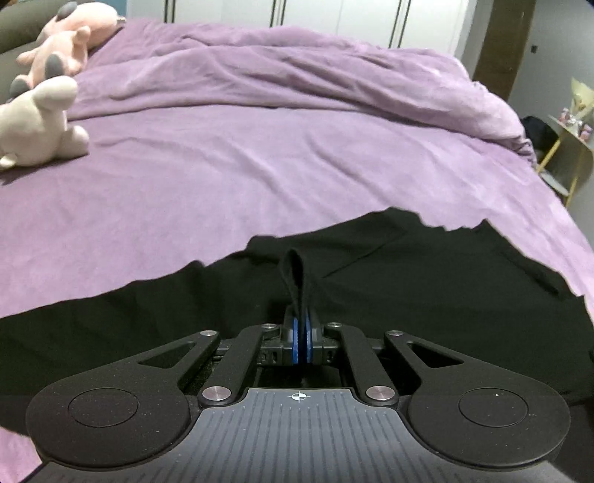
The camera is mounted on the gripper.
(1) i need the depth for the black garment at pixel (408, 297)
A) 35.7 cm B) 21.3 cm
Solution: B
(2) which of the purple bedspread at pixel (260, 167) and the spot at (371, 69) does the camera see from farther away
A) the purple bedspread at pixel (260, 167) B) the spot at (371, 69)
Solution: B
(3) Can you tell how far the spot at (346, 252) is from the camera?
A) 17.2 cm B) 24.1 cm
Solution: B
